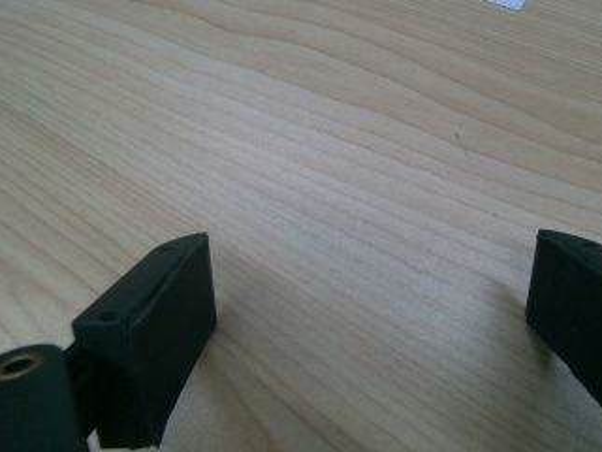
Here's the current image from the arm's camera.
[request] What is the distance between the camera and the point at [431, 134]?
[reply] 13.0 cm
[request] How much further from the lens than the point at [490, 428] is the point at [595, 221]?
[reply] 2.3 cm
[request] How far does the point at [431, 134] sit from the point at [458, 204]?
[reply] 2.7 cm
